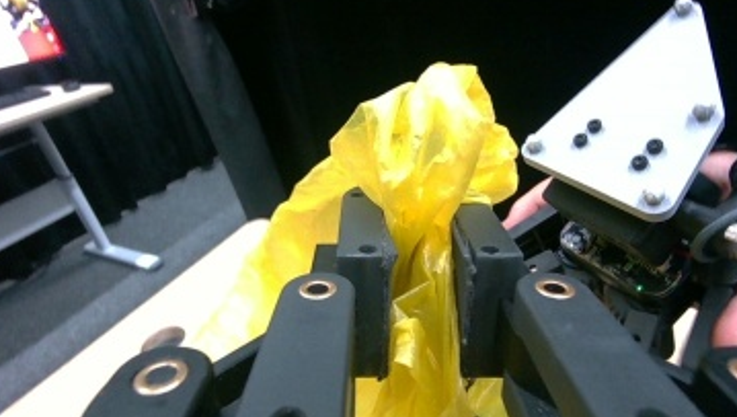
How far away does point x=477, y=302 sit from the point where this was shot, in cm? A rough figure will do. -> roughly 9 centimetres
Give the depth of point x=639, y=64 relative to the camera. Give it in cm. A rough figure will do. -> roughly 16 centimetres
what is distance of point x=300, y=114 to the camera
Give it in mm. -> roughly 1440 millimetres
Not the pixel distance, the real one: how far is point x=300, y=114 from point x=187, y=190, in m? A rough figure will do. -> roughly 1.38 metres
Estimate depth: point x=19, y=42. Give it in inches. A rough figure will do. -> roughly 66 inches
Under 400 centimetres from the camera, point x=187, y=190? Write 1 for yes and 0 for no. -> 1
